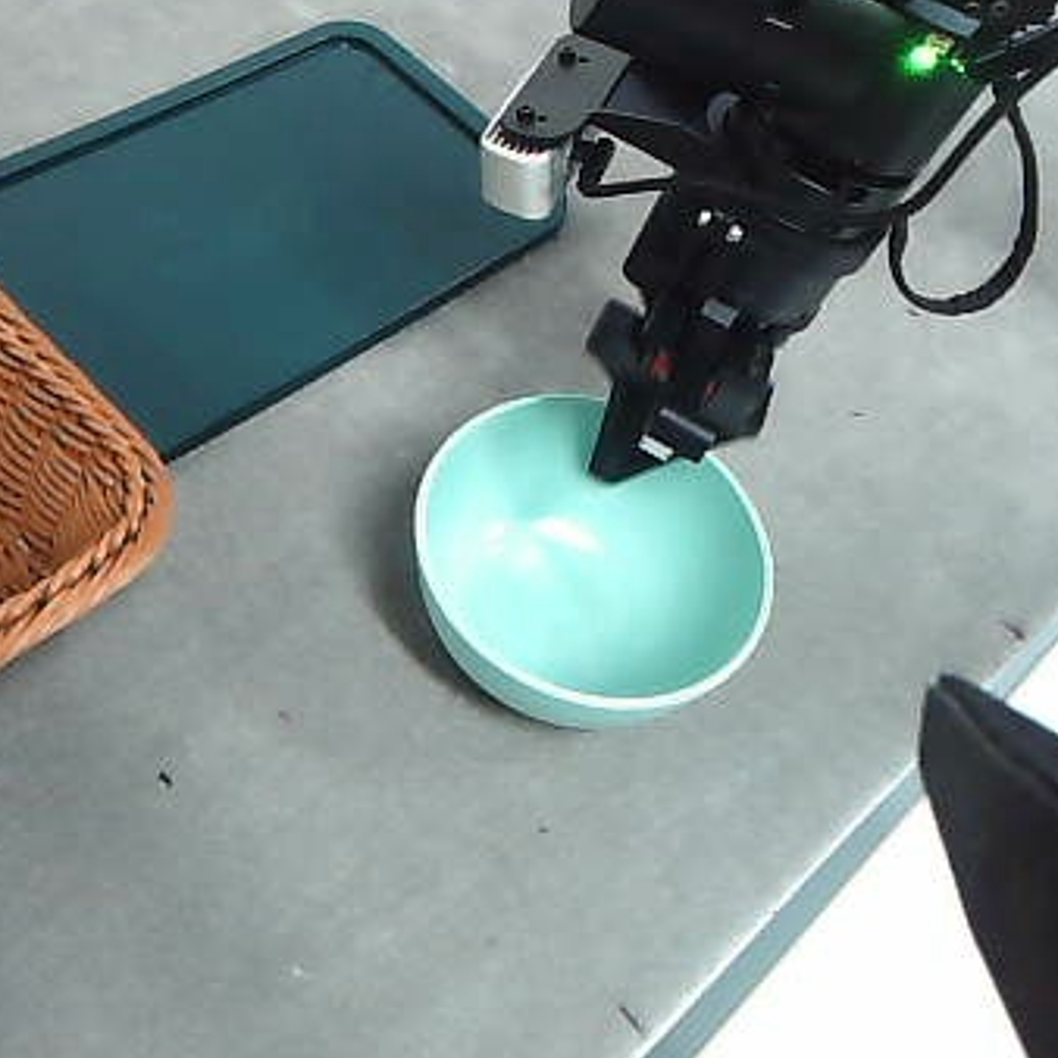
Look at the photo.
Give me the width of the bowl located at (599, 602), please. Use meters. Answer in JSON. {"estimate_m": 0.120}
